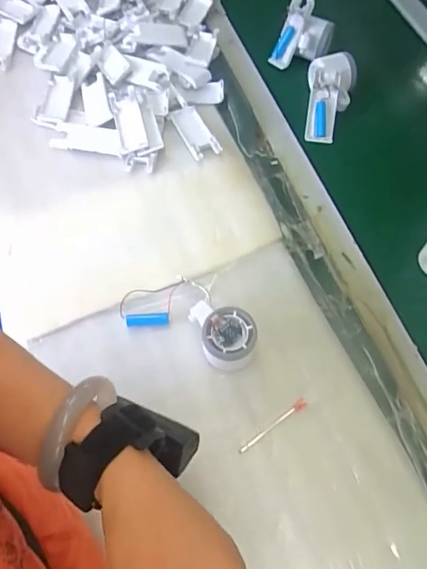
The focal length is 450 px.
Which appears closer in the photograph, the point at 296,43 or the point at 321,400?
the point at 321,400

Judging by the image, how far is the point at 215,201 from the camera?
1.958ft

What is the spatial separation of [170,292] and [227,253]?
88mm

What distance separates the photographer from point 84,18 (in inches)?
29.54

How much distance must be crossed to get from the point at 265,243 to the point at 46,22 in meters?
0.524

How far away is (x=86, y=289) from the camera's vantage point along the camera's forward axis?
55.2 cm

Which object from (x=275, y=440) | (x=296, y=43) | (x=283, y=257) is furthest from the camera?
(x=296, y=43)

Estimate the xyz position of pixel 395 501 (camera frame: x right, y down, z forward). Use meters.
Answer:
(0.174, 0.208, 0.432)

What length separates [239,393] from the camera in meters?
0.498

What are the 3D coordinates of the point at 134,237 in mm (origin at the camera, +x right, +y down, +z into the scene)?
(-102, -60, 585)

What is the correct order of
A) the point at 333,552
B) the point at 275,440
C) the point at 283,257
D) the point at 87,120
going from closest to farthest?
the point at 333,552, the point at 275,440, the point at 283,257, the point at 87,120

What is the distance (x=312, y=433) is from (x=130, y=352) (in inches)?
8.57

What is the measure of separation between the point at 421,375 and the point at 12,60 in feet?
2.502

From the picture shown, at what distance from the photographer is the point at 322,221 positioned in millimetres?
604

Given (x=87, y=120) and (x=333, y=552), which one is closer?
(x=333, y=552)

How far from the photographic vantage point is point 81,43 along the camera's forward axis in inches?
27.52

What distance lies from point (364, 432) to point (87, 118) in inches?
21.81

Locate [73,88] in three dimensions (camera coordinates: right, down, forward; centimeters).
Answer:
(-20.8, -29.0, 67.0)

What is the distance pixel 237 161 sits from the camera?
633mm

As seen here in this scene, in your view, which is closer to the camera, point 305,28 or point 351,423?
point 351,423

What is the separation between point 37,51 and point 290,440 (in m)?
0.688

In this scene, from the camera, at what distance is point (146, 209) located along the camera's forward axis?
1.973ft

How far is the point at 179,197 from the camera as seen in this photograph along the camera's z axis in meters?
0.606
